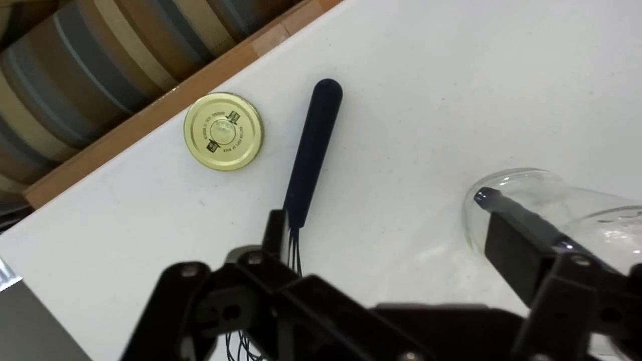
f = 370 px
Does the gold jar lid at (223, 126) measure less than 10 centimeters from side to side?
Yes.

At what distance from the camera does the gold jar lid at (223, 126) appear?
The gold jar lid at (223, 126) sits about 12 inches away.

